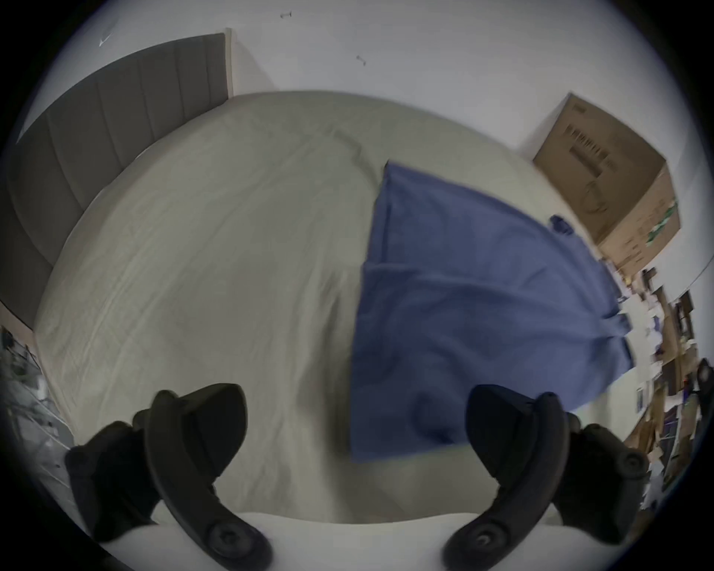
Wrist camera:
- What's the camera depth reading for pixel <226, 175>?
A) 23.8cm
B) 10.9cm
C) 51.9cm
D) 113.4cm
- A
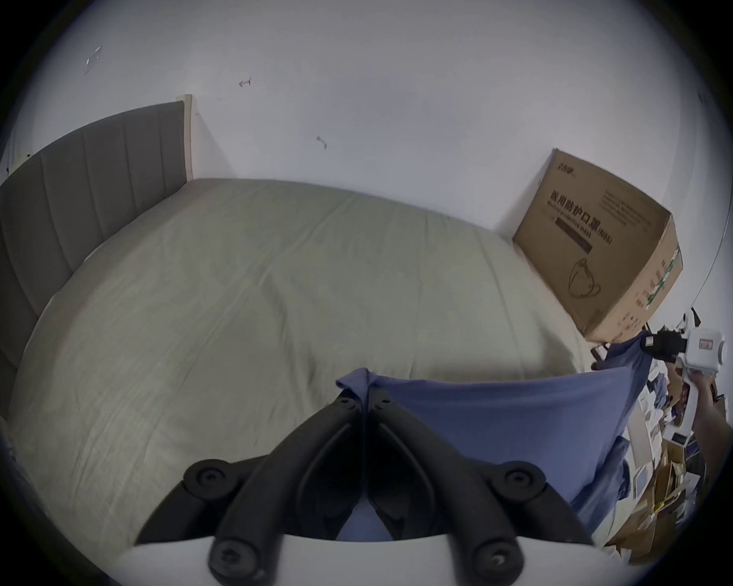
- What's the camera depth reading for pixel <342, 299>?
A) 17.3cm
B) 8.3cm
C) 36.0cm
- C
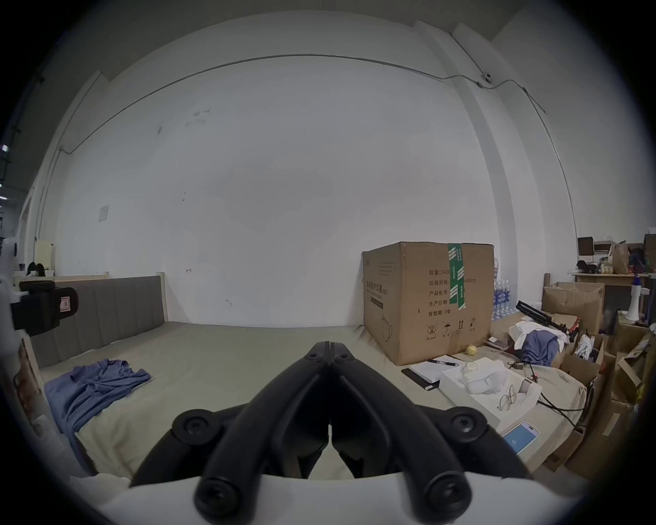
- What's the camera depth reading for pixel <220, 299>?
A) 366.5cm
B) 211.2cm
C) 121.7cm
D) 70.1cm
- C
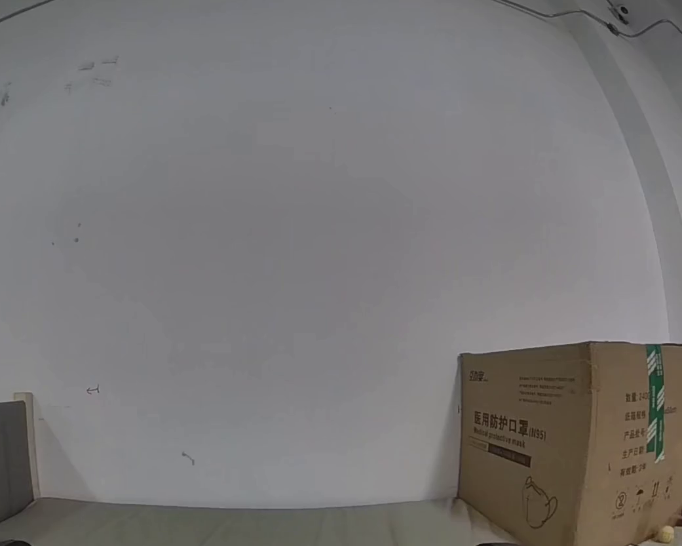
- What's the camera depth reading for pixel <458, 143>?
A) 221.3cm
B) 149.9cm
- B
